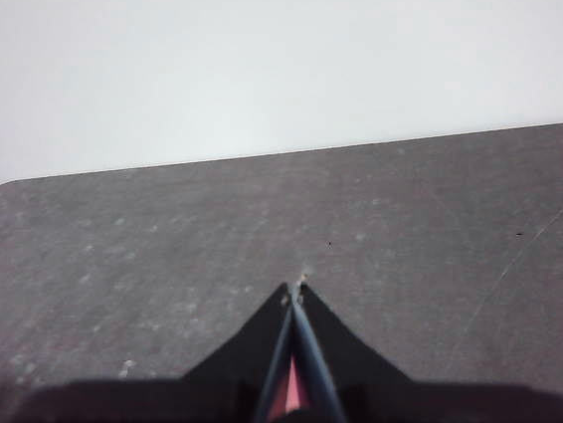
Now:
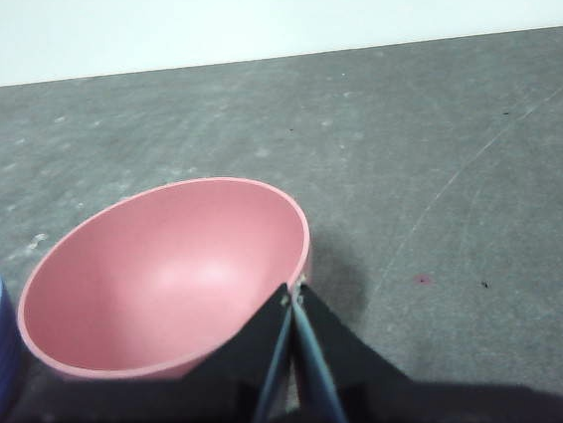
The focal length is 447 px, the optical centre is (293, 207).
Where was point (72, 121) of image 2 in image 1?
[131, 225]
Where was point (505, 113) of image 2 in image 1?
[519, 234]
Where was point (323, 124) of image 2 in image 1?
[357, 238]
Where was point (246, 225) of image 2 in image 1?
hidden
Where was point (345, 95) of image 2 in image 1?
[374, 202]
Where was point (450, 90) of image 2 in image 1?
[467, 201]
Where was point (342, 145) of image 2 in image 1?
[377, 265]
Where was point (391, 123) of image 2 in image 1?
[418, 240]
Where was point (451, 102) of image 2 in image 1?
[469, 216]
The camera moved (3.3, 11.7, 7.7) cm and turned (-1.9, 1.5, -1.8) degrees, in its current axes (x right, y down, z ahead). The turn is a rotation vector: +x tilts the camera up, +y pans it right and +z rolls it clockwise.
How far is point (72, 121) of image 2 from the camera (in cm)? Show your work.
In image 1: (131, 225)
Lens distortion: small
Without the rotation = (131, 225) rotated by (1.9, -1.5, 1.8) degrees = (117, 205)
Disparity in y = 205 − 121 = 84 px
Pixels from centre = 205 − 207 = -2 px
Depth = (focal length × move down − pixels from centre × move ahead) ÷ disparity = (447 × 11.7 − (-2) × 7.7) ÷ 84 = (5229.9 − (-15.4)) ÷ 84 = 5245.3 ÷ 84 = 62.4 cm
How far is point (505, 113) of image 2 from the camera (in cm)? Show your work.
In image 1: (519, 234)
Lens distortion: small
Without the rotation = (519, 234) rotated by (1.9, -1.5, 1.8) degrees = (503, 226)
Disparity in y = 226 − 113 = 113 px
Pixels from centre = 226 − 207 = 19 px
Depth = (focal length × move down − pixels from centre × move ahead) ÷ disparity = (447 × 11.7 − 19 × 7.7) ÷ 113 = (5229.9 − 146.3) ÷ 113 = 5083.6 ÷ 113 = 45.0 cm
